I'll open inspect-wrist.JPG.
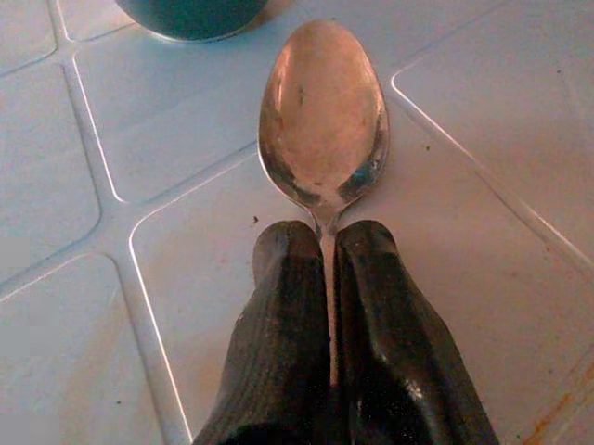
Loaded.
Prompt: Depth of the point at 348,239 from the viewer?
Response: 8.6cm.

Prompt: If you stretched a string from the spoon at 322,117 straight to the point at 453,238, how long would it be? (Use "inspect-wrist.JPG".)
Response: 5.5cm.

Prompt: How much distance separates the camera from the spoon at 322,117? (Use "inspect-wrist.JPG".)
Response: 12.1cm.

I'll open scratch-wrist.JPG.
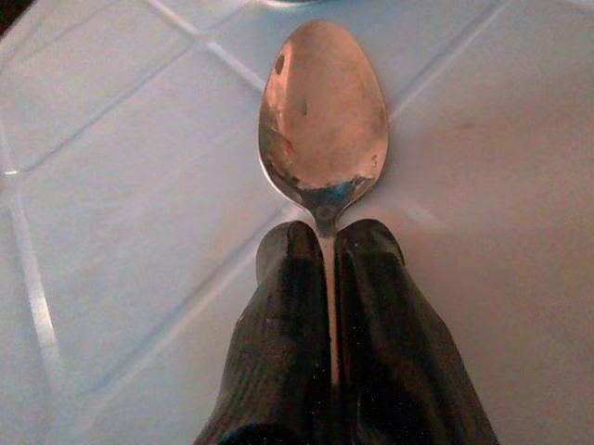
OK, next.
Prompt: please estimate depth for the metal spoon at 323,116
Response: 12.1cm.

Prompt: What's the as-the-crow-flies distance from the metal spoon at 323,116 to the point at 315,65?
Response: 1.7cm.

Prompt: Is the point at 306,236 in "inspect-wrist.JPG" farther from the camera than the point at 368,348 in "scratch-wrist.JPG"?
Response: Yes.

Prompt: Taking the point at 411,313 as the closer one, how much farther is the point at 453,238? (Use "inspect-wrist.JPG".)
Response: 4.6cm.

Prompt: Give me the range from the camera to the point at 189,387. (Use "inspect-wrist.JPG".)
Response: 9.0cm.

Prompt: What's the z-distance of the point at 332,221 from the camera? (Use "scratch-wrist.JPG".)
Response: 11.2cm.

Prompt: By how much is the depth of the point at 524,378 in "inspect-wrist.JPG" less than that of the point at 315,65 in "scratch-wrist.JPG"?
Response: 3.3cm.

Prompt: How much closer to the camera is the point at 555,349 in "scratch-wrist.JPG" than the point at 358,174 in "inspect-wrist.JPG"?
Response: 3.7cm.

